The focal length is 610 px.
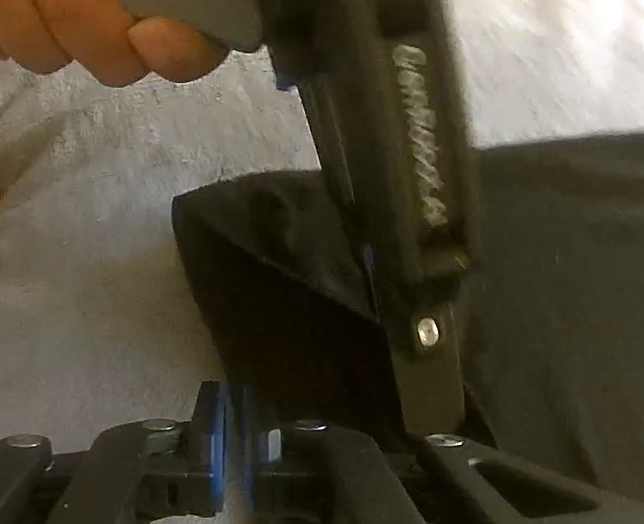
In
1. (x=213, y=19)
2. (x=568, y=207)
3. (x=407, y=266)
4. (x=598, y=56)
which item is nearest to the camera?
(x=407, y=266)

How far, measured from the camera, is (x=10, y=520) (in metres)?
0.067

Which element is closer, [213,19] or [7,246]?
[213,19]

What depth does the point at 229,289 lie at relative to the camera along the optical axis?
7.74 inches

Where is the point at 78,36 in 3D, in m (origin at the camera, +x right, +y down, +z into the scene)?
(-0.056, -0.053, 0.132)

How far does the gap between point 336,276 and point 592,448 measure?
0.341ft

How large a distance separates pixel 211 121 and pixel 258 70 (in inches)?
1.85

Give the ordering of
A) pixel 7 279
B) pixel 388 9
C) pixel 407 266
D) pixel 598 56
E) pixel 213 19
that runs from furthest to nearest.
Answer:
pixel 598 56, pixel 7 279, pixel 213 19, pixel 407 266, pixel 388 9

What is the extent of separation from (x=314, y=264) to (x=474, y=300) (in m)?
0.060

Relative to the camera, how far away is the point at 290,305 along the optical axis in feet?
0.640

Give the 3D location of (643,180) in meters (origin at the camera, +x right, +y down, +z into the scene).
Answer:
(0.156, -0.037, 0.272)

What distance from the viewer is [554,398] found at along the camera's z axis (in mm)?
196

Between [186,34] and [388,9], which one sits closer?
[388,9]

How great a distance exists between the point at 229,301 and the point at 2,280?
8.1cm

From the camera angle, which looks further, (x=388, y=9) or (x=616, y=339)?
(x=616, y=339)

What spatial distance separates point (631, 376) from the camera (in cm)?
20.5

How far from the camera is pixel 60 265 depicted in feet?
0.663

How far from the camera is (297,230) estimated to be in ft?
0.680

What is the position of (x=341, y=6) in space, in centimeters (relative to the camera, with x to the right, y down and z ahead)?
(0.4, -4.1, 9.5)

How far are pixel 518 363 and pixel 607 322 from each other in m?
0.045

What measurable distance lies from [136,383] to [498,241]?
0.143 m

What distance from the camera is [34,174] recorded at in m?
0.230

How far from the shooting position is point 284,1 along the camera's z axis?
128mm
